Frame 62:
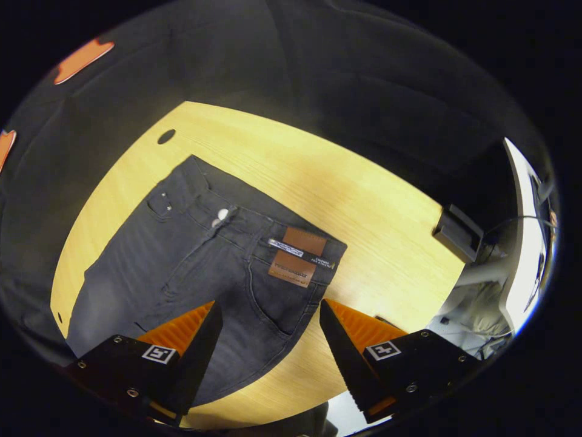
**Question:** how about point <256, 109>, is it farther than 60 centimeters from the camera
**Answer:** No.

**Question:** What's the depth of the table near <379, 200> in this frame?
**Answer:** 23 centimeters.

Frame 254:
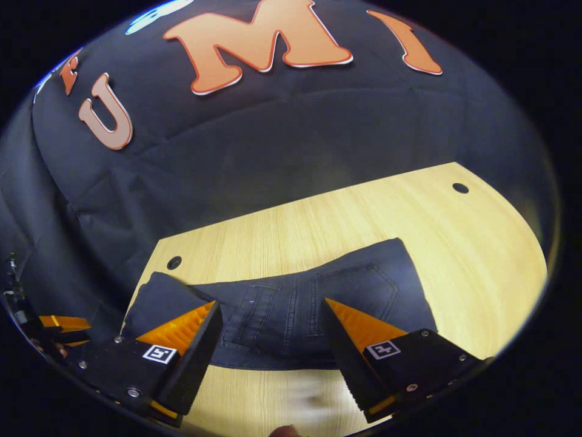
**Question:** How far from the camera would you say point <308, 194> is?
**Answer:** 54 centimeters.

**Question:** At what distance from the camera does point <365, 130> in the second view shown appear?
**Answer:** 41 centimeters.

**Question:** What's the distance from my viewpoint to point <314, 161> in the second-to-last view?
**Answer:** 26 centimeters.

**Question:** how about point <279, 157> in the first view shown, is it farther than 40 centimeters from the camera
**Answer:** No.

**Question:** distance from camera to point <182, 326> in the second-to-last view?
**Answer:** 9 centimeters.

